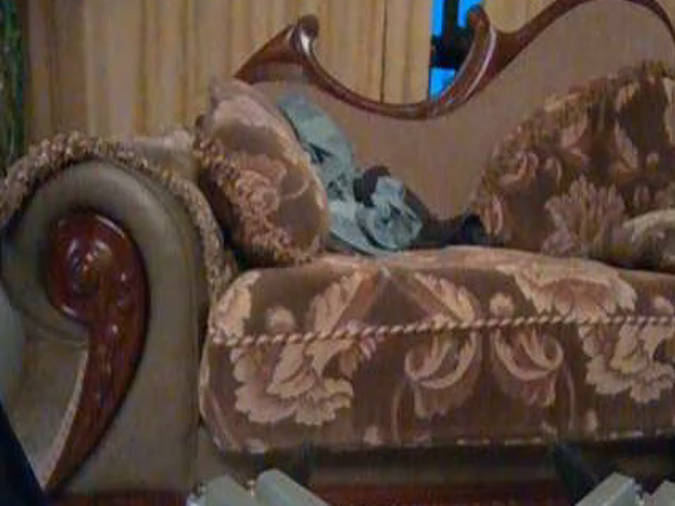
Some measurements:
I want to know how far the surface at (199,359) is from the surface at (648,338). Around 0.81 metres, point to point.
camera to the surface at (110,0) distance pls Roughly 2.20 metres from the viewpoint.
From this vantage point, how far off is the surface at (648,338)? About 0.87 metres from the camera.
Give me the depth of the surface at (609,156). Close to 1.48 metres.
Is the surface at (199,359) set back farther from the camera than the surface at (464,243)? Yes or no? No.
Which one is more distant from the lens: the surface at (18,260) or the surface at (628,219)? The farther one is the surface at (628,219).
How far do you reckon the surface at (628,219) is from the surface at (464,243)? They're about 0.52 metres apart.
